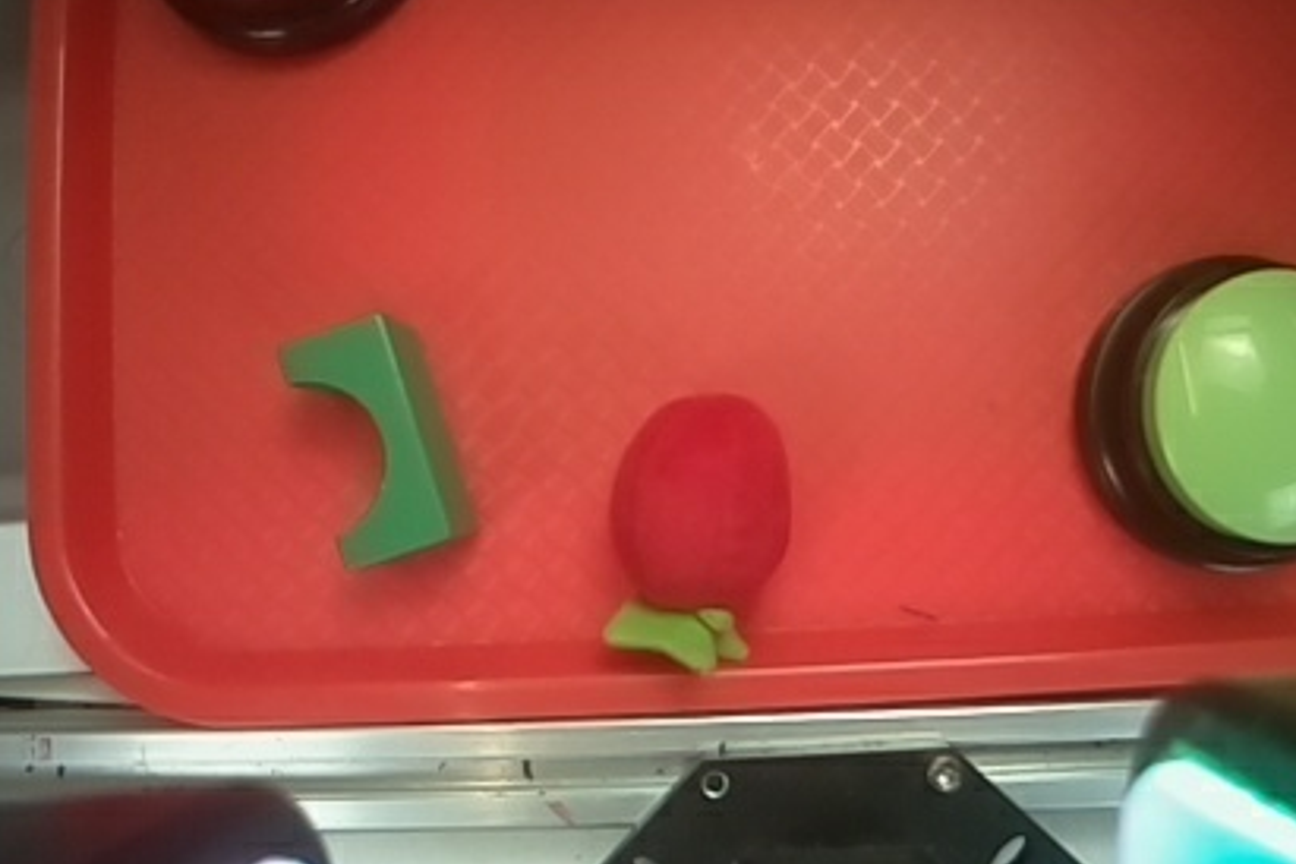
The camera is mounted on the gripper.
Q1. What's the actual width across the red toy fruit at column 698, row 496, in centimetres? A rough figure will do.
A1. Roughly 4 cm

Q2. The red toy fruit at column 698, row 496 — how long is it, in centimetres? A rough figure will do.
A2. Roughly 7 cm

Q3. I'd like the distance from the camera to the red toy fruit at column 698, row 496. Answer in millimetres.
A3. Roughly 247 mm

